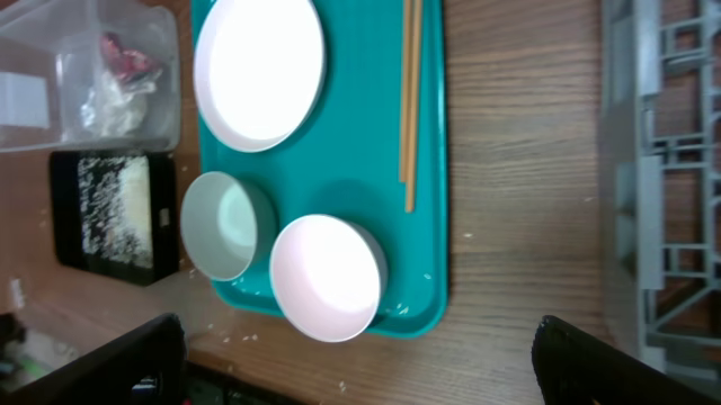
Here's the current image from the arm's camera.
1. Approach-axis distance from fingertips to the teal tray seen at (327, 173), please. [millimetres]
approx. 287 mm
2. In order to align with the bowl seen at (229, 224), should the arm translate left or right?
left
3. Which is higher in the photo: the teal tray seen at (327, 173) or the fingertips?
the teal tray seen at (327, 173)
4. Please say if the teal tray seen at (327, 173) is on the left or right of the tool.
left
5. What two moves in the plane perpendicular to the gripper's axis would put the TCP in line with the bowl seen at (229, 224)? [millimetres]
left by 161 mm, down by 144 mm
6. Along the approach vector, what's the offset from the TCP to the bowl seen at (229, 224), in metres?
approx. 0.327 m
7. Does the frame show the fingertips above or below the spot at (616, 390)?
above
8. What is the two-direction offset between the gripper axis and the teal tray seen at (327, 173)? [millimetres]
left by 33 mm, down by 62 mm
